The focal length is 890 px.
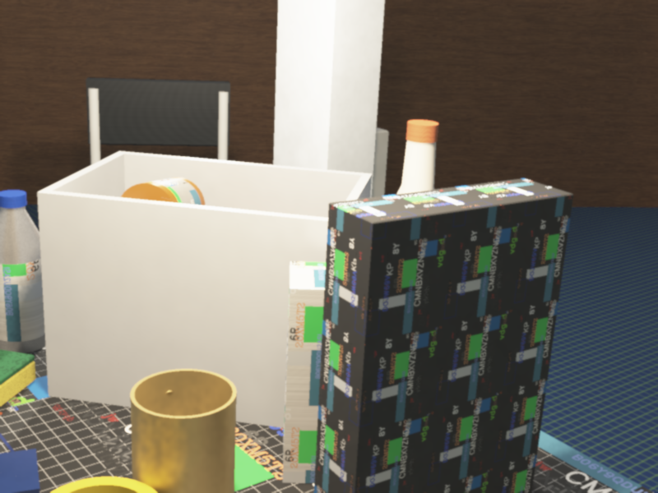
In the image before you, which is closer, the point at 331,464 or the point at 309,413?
the point at 331,464

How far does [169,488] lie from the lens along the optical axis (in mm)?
695

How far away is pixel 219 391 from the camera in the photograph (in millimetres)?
748

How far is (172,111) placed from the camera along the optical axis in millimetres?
2667

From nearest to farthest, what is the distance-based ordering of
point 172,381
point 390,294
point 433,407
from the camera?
point 390,294 < point 433,407 < point 172,381

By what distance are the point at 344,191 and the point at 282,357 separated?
22.8cm

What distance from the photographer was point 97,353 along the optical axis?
0.903 m

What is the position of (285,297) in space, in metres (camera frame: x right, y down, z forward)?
(-0.041, 0.049, 0.847)

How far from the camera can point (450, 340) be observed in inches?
26.31

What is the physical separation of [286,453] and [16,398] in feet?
1.038

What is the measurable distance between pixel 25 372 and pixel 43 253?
14.4 centimetres

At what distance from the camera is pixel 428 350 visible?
658mm

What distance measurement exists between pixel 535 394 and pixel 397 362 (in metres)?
0.162

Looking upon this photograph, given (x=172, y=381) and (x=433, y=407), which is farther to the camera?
(x=172, y=381)

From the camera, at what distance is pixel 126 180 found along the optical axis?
1047mm

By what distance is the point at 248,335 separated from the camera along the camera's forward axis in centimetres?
86.6

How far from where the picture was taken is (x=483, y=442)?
72.4 centimetres

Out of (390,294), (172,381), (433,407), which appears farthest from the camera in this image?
(172,381)

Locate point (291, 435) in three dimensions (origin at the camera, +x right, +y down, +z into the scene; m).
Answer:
(-0.033, 0.166, 0.782)

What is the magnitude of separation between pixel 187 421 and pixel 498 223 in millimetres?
279

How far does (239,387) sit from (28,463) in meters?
0.208

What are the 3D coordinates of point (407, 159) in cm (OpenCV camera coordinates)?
(7.7, -8.5, 87.2)
